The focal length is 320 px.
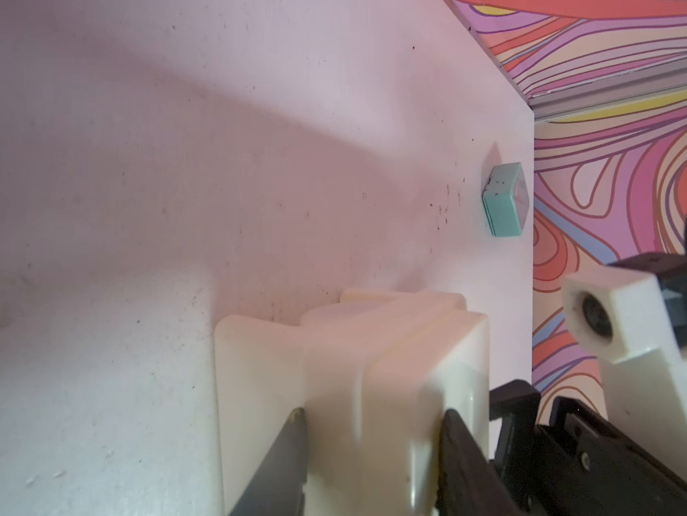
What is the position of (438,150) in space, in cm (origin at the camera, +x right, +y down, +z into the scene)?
(8.4, -8.7, 27.1)

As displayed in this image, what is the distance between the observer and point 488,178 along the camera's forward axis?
0.352 m

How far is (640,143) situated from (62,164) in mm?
644

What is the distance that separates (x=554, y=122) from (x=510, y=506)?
0.626 meters

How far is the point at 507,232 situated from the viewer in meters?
0.353

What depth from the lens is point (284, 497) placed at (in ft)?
0.232

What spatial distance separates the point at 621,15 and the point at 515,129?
0.150 meters

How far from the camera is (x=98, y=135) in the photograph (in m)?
0.112

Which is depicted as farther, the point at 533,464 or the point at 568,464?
the point at 533,464

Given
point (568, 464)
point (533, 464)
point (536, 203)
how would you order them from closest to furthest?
point (568, 464) → point (533, 464) → point (536, 203)

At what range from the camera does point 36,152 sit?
10.2 centimetres

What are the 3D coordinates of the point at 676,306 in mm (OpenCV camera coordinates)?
(138, 19, 123)

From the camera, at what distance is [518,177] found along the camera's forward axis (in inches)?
13.35

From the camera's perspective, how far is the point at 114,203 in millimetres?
116

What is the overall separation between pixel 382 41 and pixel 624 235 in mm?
479

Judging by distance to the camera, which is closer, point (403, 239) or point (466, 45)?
point (403, 239)

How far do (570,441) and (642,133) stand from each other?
0.500 meters

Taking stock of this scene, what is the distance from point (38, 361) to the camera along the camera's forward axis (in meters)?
0.105

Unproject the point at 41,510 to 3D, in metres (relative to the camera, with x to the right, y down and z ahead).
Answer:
(-0.091, 0.072, 0.108)

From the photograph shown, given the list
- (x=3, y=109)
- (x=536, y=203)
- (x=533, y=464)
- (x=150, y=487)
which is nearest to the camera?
(x=3, y=109)

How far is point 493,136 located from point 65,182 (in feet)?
1.262

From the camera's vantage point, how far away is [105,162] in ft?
0.373

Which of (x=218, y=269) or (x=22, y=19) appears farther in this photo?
(x=218, y=269)
